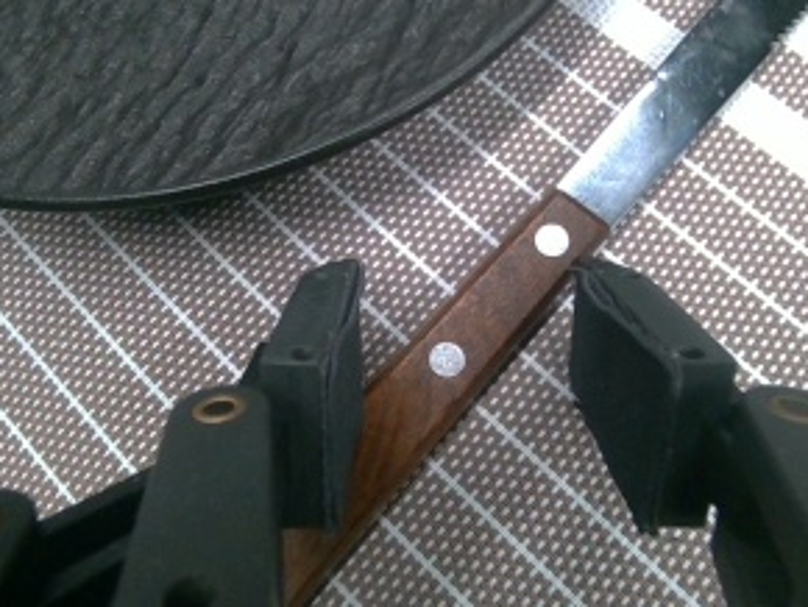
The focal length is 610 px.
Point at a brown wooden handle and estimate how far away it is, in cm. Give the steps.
Location: (419, 402)
Edge pixels: (391, 366), (455, 419)
Span in pixels = sqrt((455 - 391)^2 + (419 - 366)^2) = 83 px
Actual span: about 1.3 cm
Distance = focal length * actual span / span in pixels = 610 * 1.3 / 83 = 9.6 cm
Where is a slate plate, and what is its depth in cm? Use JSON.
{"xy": [54, 71], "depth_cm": 11.5}
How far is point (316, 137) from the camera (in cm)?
9.9
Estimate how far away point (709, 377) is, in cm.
6.7
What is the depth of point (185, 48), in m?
0.116
